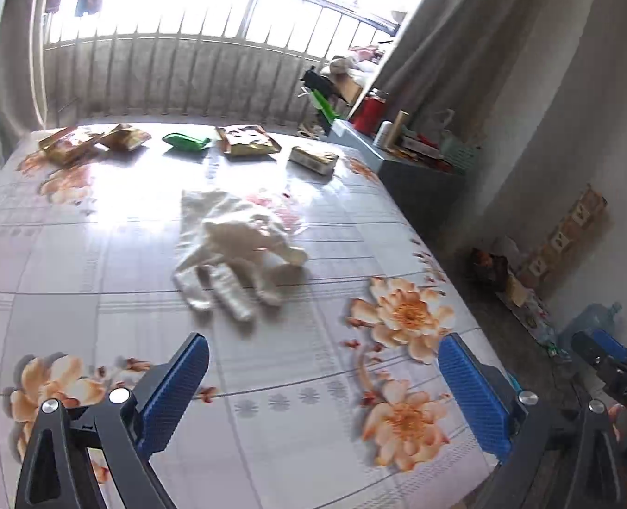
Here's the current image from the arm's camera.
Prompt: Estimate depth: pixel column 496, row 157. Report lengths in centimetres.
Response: 111.7cm.

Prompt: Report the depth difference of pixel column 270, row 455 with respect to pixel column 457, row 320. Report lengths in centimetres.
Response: -15.5cm.

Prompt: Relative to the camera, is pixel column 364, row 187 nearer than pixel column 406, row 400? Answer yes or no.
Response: No.

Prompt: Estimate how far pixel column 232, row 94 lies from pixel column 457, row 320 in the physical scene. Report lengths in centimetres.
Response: 203.1cm.

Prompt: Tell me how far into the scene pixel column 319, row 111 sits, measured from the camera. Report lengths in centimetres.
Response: 134.1cm.

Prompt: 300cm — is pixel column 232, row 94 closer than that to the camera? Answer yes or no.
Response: Yes.

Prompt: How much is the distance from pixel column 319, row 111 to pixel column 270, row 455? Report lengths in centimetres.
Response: 147.3cm.

